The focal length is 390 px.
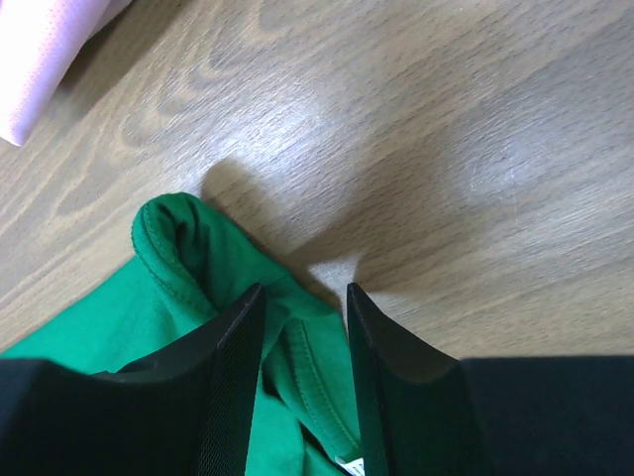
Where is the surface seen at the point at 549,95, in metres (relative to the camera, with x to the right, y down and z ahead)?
(0.066, -0.041, 0.110)

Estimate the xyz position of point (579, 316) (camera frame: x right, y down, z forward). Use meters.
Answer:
(0.091, 0.027, 0.135)

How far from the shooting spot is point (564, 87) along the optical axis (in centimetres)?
10.8

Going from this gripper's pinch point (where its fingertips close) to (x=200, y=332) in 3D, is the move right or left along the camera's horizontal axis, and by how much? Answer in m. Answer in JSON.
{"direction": "left", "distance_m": 0.024}

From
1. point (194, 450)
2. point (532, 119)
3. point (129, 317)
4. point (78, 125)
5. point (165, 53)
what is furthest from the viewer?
point (129, 317)

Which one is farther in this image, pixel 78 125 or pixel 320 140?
pixel 78 125

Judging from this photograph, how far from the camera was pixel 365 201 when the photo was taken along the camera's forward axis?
138mm

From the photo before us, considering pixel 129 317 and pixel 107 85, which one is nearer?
pixel 107 85

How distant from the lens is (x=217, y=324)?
102mm

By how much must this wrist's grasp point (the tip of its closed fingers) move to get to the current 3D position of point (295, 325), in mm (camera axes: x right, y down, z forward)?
(-4, 16, 12)

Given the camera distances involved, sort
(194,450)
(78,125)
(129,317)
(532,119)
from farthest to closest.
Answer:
(129,317) → (78,125) → (532,119) → (194,450)

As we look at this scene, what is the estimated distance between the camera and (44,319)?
0.711ft

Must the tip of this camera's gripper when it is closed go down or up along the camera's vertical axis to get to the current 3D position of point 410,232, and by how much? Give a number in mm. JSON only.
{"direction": "up", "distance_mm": 22}

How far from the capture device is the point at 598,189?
0.12m

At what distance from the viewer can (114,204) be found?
169 mm

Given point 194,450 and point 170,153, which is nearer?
point 194,450

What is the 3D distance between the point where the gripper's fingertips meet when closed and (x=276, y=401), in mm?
59

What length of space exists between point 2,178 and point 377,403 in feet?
0.66

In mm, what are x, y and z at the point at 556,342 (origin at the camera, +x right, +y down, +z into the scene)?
(87, 38, 141)

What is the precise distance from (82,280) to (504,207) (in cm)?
19.5

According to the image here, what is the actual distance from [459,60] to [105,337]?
0.665 ft

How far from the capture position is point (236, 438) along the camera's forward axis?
96 mm

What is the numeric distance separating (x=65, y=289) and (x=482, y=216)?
203 millimetres

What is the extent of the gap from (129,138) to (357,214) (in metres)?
0.10

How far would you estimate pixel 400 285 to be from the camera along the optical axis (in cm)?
14.8

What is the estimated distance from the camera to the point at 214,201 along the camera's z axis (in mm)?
154

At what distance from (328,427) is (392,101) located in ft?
0.44
